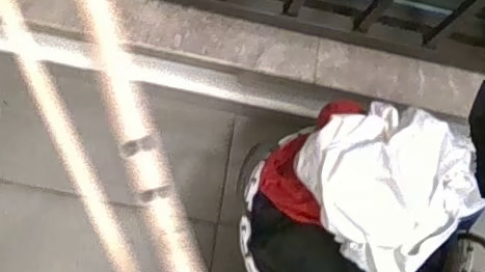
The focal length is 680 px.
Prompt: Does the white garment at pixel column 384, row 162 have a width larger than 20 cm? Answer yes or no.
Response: yes

